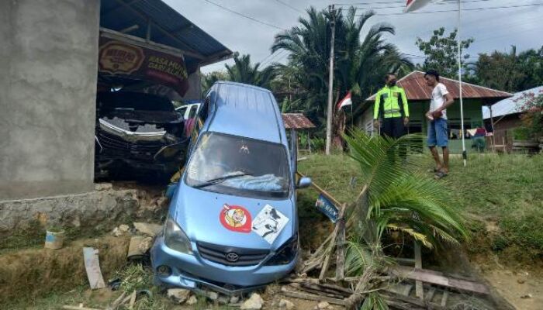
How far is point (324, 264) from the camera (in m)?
4.875
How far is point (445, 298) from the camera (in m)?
4.484
